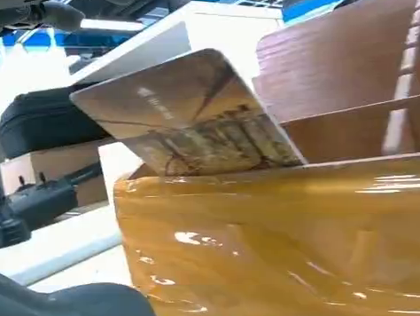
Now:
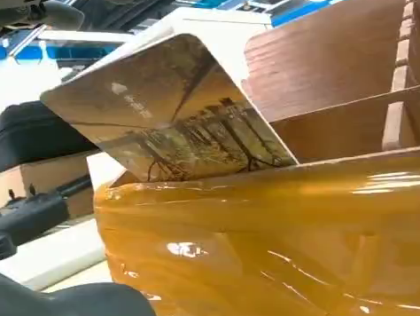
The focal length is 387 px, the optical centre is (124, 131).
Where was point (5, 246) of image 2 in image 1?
[21, 231]
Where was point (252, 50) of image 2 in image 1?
[263, 48]
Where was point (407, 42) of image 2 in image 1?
[413, 50]
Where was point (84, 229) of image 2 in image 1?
[94, 216]
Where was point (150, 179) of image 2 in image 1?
[167, 173]
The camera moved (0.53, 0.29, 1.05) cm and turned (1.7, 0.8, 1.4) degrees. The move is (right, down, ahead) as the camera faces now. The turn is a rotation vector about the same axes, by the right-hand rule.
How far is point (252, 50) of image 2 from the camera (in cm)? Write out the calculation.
In image 1: (263, 48)
Lens distortion: small
Corrected for the turn = (263, 48) rotated by (-1.7, -0.8, -1.4) degrees = (254, 57)
Shift in y = 57 - 50 = 7 px, too small to triangulate
Depth by eye: about 25.8 cm
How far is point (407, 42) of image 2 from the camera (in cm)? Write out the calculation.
In image 1: (413, 50)
Lens distortion: small
Corrected for the turn = (413, 50) rotated by (-1.7, -0.8, -1.4) degrees = (401, 56)
Shift in y = 56 - 42 = 14 px
Pixels from centre = 56 - 131 = -75 px
Depth = (focal length * move down - pixels from centre * move ahead) / shift = (387 * 0.29 - (-75) * 1.05) / 14 = (112.23 - (-78.75)) / 14 = 190.98 / 14 = 13.6 cm
